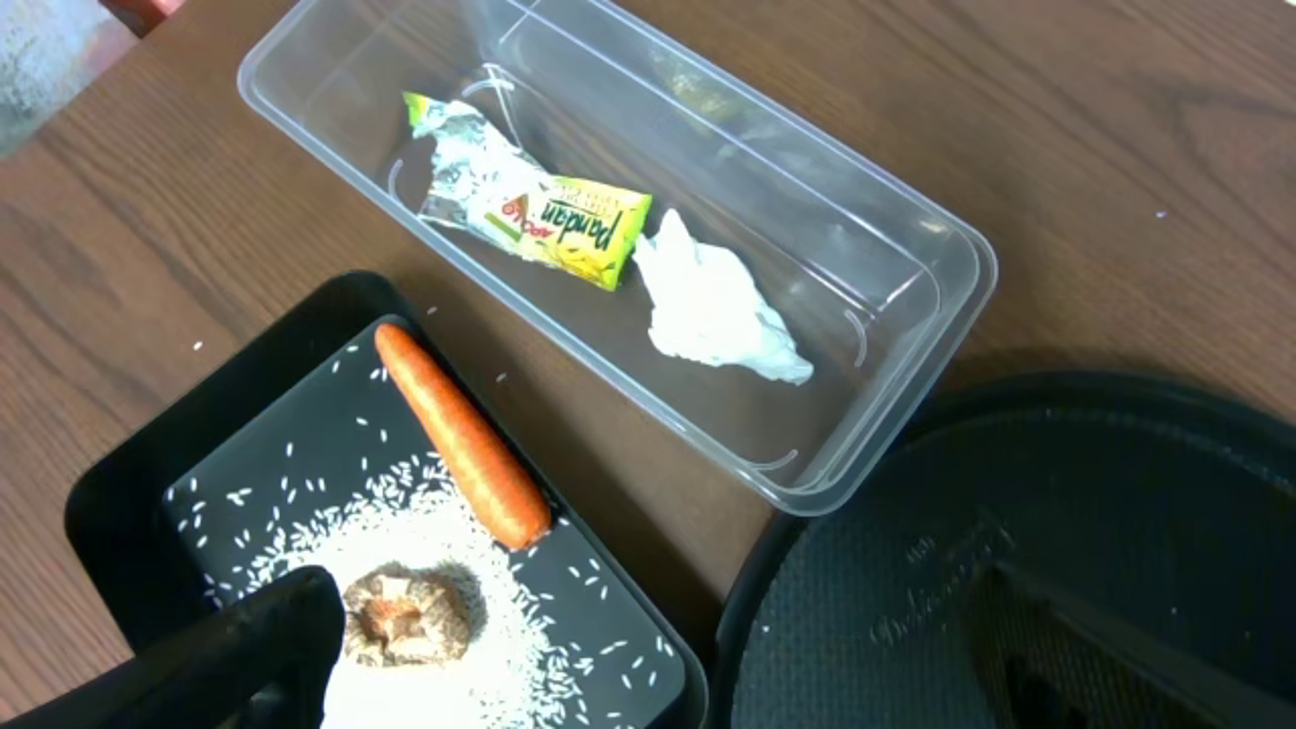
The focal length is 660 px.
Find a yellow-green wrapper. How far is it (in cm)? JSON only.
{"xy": [557, 203], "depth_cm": 35.1}
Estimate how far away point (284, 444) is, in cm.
34.3
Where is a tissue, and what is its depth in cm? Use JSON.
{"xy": [713, 314], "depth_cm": 31.6}
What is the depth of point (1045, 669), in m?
0.076
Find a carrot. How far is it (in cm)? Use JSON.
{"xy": [464, 434], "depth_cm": 31.8}
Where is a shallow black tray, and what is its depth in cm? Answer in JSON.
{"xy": [122, 487], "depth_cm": 32.4}
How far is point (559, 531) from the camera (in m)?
0.320
